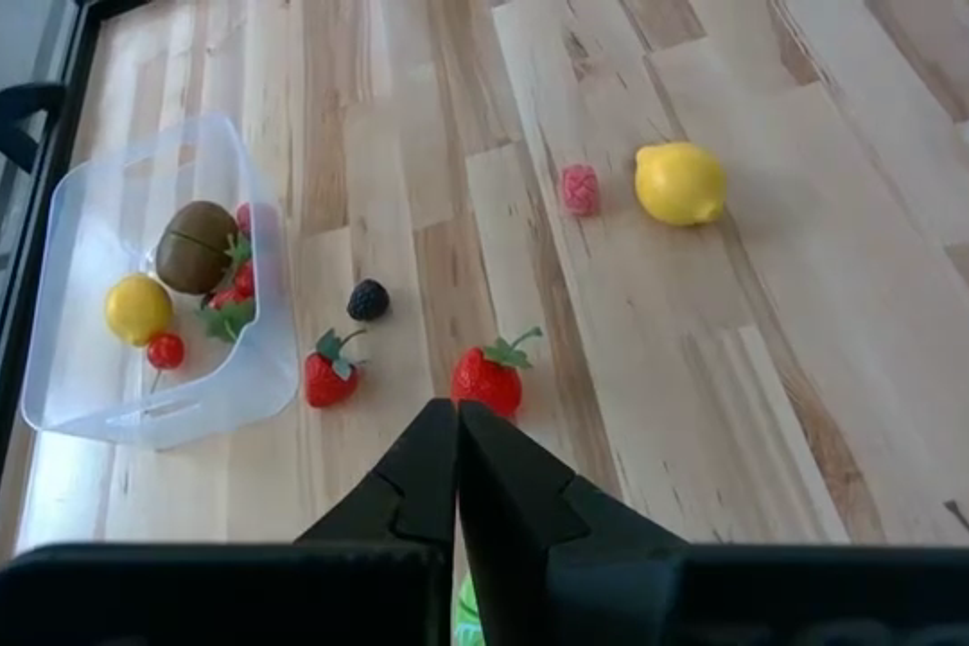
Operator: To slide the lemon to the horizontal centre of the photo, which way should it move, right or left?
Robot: right
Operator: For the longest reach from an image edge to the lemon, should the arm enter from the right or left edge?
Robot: right
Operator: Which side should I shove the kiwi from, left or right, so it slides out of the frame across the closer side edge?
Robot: right
